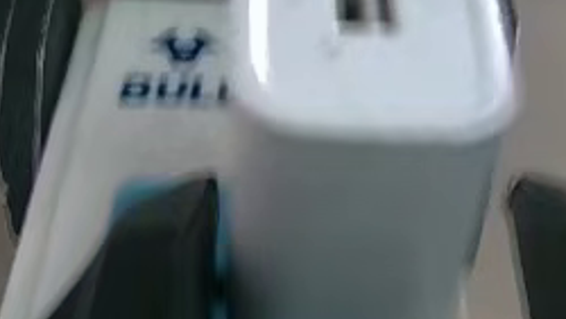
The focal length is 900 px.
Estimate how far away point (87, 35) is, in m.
0.147
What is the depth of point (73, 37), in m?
0.161
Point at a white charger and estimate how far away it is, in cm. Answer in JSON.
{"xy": [374, 89], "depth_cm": 7.4}
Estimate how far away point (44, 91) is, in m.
0.148
